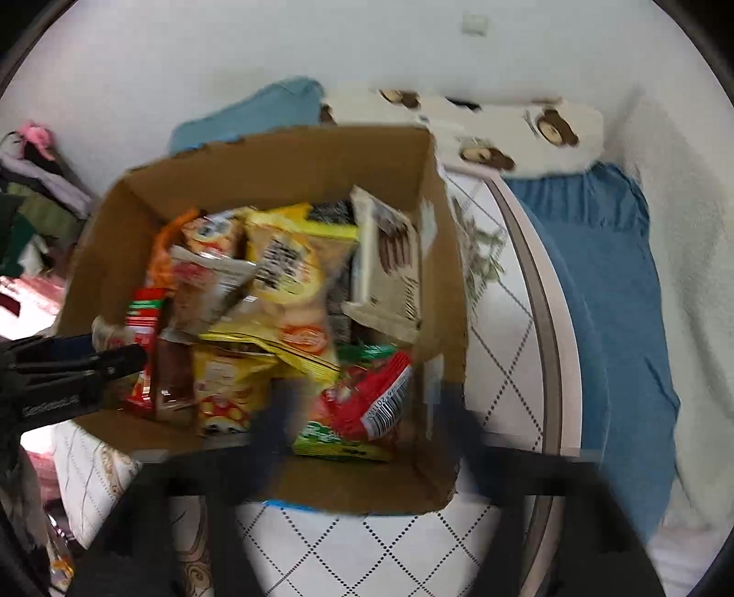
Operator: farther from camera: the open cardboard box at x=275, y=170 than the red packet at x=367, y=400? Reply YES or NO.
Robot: YES
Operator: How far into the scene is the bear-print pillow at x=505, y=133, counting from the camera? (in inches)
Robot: 26.8
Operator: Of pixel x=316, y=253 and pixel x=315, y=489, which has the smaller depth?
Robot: pixel x=315, y=489
